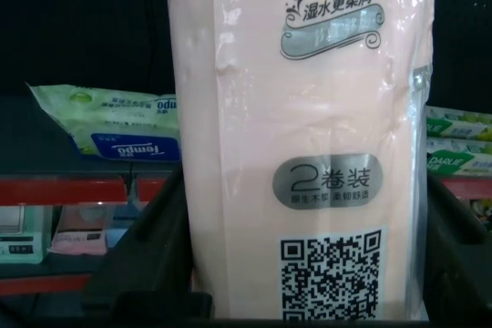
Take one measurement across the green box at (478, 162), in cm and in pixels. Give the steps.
Real span ~ 6.0 cm
Opposite edges: (478, 175), (479, 141)
Span in pixels = sqrt((479 - 478)**2 + (175 - 141)**2) = 34 px
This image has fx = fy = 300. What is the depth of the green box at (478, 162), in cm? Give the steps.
Distance from the camera = focal length * real span / span in pixels = 300 * 6.0 / 34 = 52.9 cm
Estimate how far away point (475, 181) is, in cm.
53.1
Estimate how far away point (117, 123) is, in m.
0.332
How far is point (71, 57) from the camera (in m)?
0.521
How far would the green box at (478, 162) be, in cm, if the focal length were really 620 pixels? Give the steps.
Distance from the camera = focal length * real span / span in pixels = 620 * 6.0 / 34 = 109.4 cm
